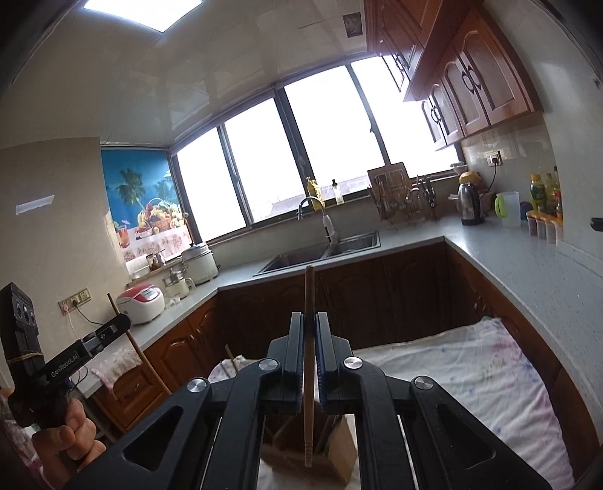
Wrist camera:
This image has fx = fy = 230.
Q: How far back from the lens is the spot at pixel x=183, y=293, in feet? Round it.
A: 5ft
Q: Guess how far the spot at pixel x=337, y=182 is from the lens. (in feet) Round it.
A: 6ft
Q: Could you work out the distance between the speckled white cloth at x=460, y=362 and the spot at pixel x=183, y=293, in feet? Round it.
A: 5ft
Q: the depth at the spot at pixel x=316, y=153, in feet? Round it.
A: 6ft
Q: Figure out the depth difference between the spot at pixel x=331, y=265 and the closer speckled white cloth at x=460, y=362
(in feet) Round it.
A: 3ft
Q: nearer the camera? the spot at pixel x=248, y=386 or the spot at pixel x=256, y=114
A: The spot at pixel x=248, y=386
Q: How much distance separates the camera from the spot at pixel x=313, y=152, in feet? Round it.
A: 6ft
